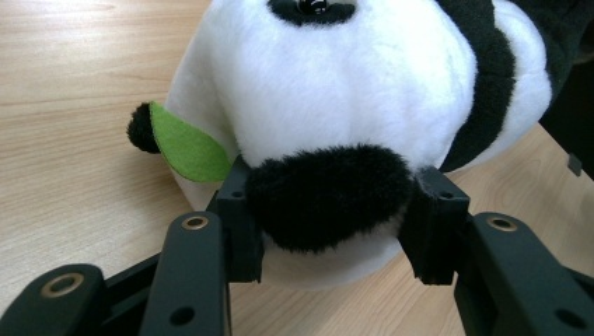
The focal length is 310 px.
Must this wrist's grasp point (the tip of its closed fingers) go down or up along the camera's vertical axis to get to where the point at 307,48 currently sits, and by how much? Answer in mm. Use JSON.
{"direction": "up", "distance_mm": 33}

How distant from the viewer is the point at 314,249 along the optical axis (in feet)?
0.273

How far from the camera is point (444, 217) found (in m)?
0.072

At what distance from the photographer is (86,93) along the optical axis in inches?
6.58

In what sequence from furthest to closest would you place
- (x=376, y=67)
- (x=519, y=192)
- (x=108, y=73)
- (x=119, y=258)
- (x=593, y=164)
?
(x=593, y=164), (x=519, y=192), (x=108, y=73), (x=119, y=258), (x=376, y=67)

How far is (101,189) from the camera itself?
0.146m

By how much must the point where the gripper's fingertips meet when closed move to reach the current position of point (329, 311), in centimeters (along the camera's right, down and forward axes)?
(0.8, 7.7, 5.5)

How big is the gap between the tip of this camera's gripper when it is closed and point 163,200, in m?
0.092

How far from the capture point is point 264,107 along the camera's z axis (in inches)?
3.05

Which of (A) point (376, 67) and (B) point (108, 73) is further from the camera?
(B) point (108, 73)

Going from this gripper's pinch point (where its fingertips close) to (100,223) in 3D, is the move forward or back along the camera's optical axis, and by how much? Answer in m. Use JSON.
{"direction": "forward", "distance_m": 0.027}

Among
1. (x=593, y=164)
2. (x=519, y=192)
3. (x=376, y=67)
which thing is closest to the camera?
(x=376, y=67)

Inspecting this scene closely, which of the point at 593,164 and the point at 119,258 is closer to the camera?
the point at 119,258

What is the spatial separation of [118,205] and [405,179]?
134mm

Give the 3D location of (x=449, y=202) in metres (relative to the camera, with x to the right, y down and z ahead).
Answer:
(0.036, 0.008, 0.072)

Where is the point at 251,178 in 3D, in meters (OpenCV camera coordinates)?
(-0.012, 0.003, 0.082)

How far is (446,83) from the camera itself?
0.077 metres

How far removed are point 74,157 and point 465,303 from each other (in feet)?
0.563

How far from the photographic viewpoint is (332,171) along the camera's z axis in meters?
0.078

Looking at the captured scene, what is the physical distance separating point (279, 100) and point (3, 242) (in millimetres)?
130

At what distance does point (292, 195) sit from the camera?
79 millimetres

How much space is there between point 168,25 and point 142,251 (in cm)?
16.4

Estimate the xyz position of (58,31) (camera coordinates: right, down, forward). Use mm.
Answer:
(-141, -81, 178)

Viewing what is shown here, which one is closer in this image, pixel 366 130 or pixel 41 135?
pixel 366 130

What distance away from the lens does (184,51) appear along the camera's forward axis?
0.214m

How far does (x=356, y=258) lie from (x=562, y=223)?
37.0 centimetres

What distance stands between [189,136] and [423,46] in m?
0.079
